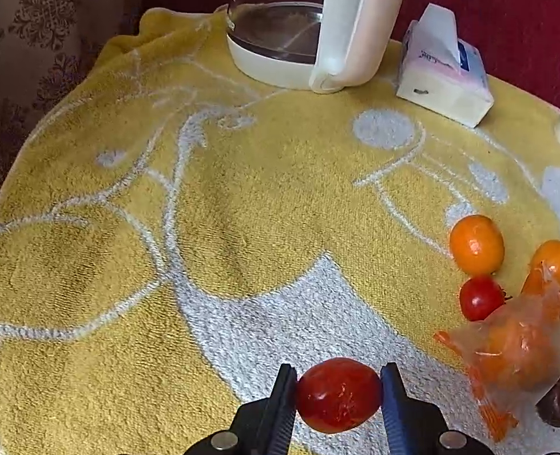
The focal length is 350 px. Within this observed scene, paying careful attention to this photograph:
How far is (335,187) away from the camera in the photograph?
0.769ft

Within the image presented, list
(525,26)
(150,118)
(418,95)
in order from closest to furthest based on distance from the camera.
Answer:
1. (150,118)
2. (418,95)
3. (525,26)

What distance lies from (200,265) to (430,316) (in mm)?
137

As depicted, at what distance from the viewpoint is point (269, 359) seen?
0.168 m

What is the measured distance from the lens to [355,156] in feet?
0.832

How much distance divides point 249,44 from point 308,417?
0.295 meters

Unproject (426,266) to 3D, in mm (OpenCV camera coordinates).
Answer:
(93, 24, 210)

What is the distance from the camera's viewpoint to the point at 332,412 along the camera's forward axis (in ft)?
0.328

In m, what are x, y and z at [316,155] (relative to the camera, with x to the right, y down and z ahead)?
(0.025, -0.052, 0.250)

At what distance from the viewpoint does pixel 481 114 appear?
29.8 centimetres

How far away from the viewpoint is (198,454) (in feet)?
0.228

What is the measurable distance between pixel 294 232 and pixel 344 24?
0.519 feet

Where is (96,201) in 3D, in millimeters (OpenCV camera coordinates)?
(-122, -21, 211)

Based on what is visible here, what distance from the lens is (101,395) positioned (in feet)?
0.475

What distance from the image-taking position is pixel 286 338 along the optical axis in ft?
0.577

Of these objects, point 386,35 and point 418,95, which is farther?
point 418,95

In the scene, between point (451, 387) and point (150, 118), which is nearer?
point (451, 387)

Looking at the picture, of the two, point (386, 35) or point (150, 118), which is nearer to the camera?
point (386, 35)

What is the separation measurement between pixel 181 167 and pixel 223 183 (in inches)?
1.25

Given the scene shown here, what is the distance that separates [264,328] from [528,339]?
0.139 m

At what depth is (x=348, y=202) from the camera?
0.230 metres

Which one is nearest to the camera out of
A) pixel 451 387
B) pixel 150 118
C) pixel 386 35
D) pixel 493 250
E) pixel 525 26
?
pixel 451 387

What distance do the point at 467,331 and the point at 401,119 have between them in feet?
0.668
